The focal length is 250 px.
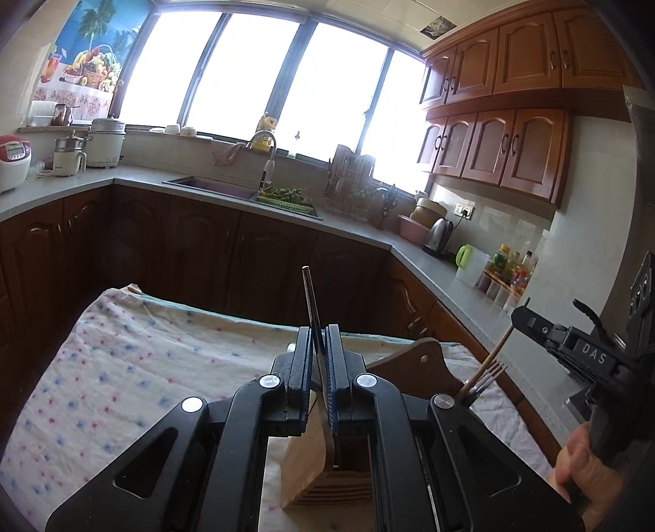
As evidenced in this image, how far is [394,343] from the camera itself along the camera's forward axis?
1.538 ft

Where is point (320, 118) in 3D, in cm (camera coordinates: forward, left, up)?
(156.9, -3.7, 106.1)

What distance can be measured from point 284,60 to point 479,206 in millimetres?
1662

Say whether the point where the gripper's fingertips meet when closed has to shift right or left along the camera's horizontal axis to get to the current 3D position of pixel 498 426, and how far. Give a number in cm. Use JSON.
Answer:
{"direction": "right", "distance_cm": 33.1}

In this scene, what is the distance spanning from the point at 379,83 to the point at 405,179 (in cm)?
78.6

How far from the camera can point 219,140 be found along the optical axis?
137.7 cm

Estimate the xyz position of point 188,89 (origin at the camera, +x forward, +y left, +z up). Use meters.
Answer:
(1.335, 0.926, 1.316)

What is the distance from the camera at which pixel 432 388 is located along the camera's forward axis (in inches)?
6.87

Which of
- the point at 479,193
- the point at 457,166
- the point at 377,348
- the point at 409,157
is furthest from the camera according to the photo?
the point at 409,157

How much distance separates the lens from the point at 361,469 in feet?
0.406

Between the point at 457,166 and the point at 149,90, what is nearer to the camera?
the point at 457,166

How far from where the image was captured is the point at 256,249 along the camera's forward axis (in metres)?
1.128

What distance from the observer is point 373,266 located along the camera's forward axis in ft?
3.984

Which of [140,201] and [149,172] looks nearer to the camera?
[140,201]

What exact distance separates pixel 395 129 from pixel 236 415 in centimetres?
202.3

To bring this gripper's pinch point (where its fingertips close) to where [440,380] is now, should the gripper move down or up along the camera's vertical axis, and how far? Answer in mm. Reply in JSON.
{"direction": "down", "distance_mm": 57}

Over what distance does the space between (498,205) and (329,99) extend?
1.330m

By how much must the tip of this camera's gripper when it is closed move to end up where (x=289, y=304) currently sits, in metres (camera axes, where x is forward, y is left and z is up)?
(1.133, 0.130, -0.146)

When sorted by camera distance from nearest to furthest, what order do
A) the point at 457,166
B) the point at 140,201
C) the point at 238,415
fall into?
1. the point at 238,415
2. the point at 140,201
3. the point at 457,166

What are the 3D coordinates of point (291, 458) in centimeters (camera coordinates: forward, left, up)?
(17.8, 2.1, -16.9)

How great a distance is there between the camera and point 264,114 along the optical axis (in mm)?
1378

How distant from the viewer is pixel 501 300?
819 millimetres

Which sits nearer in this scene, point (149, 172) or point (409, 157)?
point (149, 172)

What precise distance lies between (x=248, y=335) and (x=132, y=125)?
1995mm

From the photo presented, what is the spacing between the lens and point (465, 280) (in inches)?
38.04

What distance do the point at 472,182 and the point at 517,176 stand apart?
0.391m

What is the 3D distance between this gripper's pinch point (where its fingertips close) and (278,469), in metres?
0.186
